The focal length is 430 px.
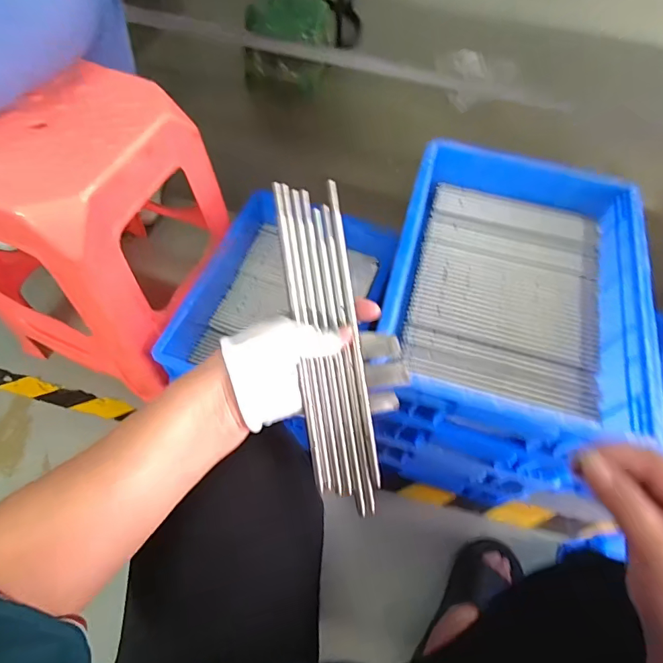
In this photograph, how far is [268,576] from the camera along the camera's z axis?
39.7cm

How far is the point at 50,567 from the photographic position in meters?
0.26

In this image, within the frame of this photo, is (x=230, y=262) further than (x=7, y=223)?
Yes

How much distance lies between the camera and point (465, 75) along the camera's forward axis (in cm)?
139.9

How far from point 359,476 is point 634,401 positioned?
0.34 m

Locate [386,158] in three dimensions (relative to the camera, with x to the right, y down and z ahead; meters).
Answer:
(0.161, -0.506, 1.276)

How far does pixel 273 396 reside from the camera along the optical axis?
1.100 feet

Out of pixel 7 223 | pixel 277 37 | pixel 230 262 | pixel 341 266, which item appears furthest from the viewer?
pixel 277 37

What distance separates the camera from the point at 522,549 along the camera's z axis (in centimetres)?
71.0

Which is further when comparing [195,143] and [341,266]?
[195,143]

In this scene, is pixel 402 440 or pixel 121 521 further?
pixel 402 440

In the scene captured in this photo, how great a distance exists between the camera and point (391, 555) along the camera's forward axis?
0.74 m

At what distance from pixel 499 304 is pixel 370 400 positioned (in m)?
0.33

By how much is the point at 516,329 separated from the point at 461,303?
80 millimetres

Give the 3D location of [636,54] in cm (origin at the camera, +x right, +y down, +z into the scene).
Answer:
(84.6, -76.7, 121.8)

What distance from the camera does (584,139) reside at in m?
1.31

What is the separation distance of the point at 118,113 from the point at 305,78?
898 millimetres

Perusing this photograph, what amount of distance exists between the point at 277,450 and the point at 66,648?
7.96 inches

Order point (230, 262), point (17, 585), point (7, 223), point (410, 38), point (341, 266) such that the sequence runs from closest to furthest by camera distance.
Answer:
point (17, 585) → point (341, 266) → point (7, 223) → point (230, 262) → point (410, 38)

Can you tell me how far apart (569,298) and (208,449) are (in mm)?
526

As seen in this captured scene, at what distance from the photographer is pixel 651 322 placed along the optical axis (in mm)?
886

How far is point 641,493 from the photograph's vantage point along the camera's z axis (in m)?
0.27

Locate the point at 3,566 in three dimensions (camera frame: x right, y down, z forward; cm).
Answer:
(-19.8, 14.2, 25.8)
